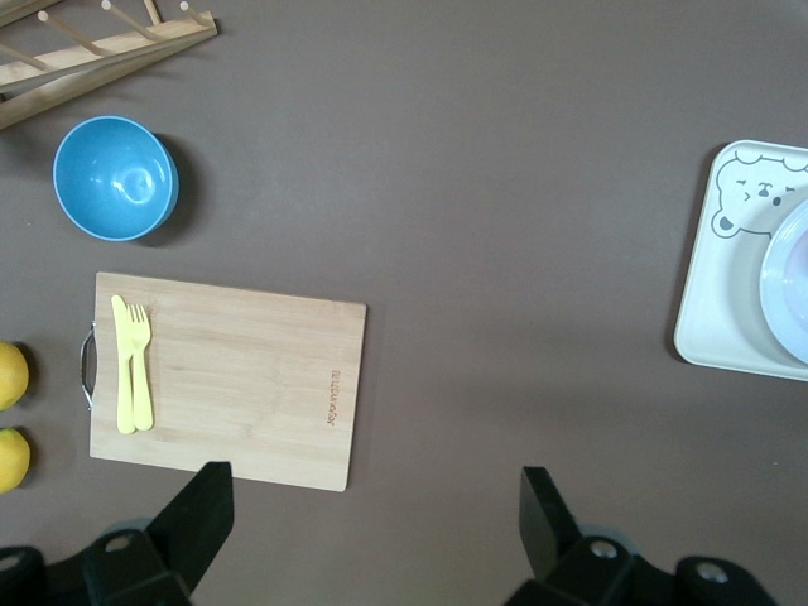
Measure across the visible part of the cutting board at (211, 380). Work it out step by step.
True span ~ 32.3 cm
Edges: (98, 366), (356, 398)
Apparent span = sqrt((356 - 98)**2 + (398 - 366)**2) = 260 px
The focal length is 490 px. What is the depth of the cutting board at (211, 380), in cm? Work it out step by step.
Distance = focal length * true span / apparent span = 490 * 32.3 / 260 = 60.9 cm
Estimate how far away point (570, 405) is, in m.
0.603
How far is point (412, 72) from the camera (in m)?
0.564
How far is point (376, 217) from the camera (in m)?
0.584
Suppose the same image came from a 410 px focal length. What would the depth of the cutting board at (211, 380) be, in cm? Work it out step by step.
Distance = focal length * true span / apparent span = 410 * 32.3 / 260 = 50.9 cm
